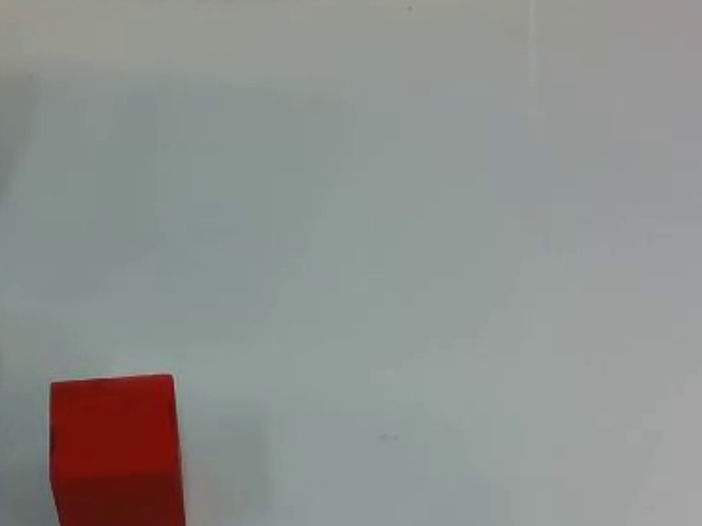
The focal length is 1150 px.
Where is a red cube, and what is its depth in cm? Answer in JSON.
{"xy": [114, 445], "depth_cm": 43.7}
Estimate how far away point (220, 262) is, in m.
0.572
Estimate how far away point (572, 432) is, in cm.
49.2
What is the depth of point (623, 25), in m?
0.685
